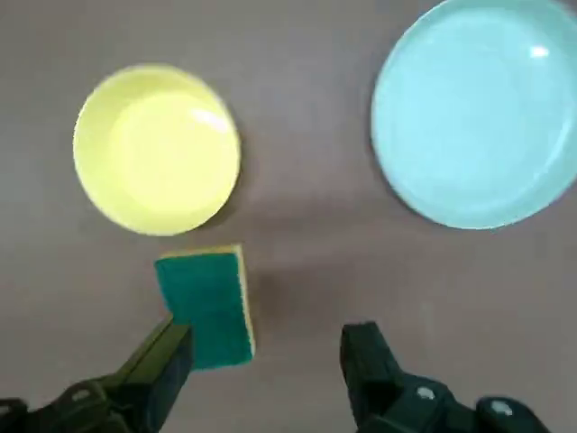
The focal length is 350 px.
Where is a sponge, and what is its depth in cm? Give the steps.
Pixel: (203, 281)
Edges: (197, 251), (214, 367)
Size in pixels = √((214 − 197)² + (367 − 251)²) = 117 px
Physical size ≈ 10.0 cm
Distance from the camera = focal length × physical size ÷ size in pixels = 350 × 10.0 ÷ 117 = 29.9 cm
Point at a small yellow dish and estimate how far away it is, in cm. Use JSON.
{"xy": [157, 143], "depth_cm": 28.6}
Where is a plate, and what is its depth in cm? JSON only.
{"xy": [473, 113], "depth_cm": 29.0}
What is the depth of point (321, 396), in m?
0.336
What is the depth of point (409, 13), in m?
0.279
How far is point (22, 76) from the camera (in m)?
0.281
